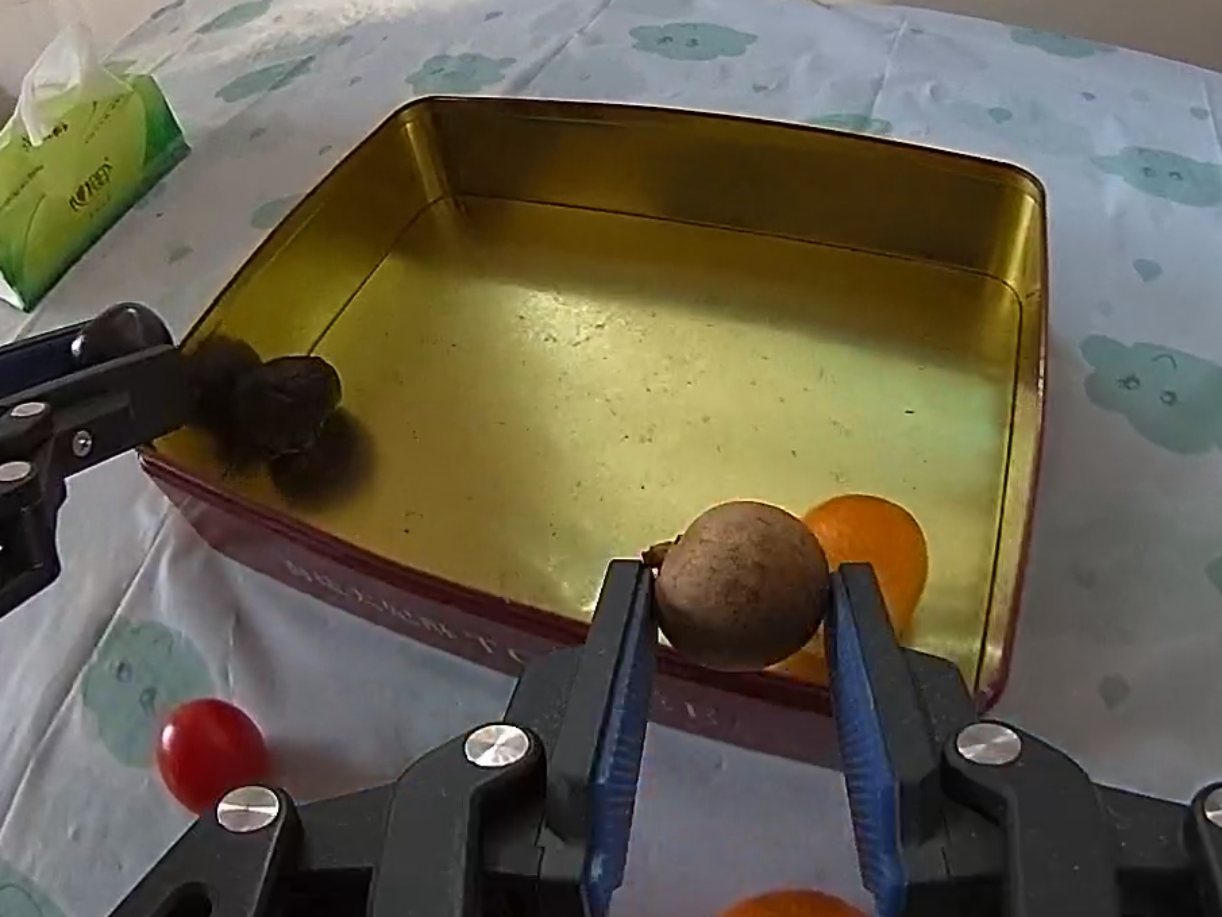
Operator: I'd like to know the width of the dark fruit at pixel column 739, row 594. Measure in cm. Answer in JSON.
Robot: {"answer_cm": 2.4}
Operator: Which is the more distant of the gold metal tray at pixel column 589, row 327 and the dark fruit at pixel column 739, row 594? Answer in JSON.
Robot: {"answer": "gold metal tray"}
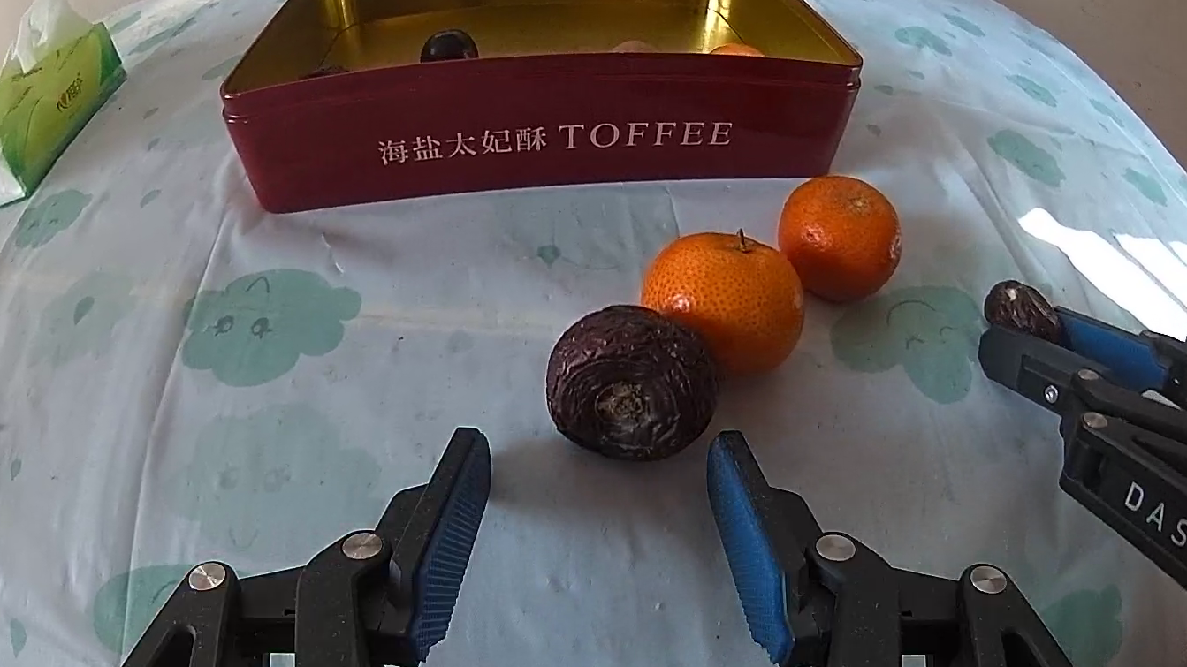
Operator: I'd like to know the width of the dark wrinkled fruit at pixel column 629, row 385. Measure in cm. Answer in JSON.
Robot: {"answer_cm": 3.7}
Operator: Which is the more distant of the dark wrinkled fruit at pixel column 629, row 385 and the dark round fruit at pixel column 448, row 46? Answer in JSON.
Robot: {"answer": "dark round fruit"}
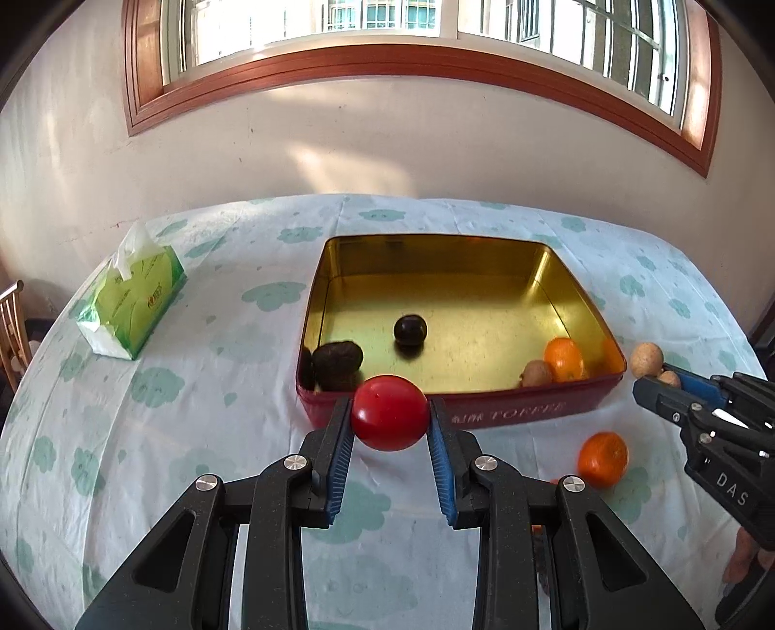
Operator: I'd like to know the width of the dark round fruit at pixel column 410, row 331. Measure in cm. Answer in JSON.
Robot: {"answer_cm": 2.6}
